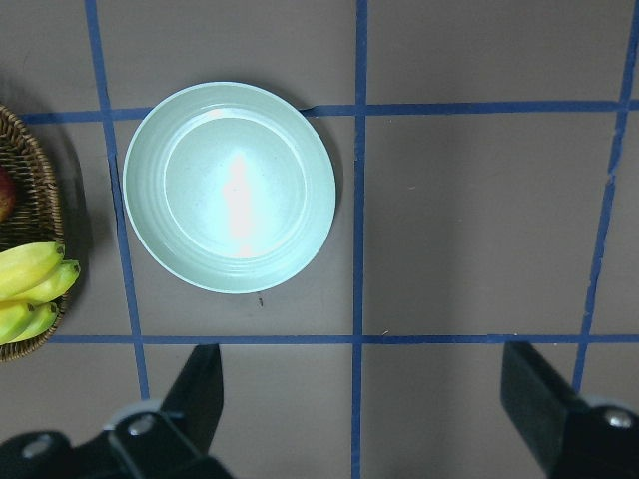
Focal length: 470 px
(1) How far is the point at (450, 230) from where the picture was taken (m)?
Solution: 0.460 metres
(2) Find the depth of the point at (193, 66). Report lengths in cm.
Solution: 42.1 centimetres
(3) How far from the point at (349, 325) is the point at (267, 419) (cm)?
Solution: 15.2 centimetres
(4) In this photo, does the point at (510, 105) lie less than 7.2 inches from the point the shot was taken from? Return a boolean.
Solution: False
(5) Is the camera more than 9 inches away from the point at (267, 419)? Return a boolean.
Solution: True
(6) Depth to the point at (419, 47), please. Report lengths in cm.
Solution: 41.2 centimetres
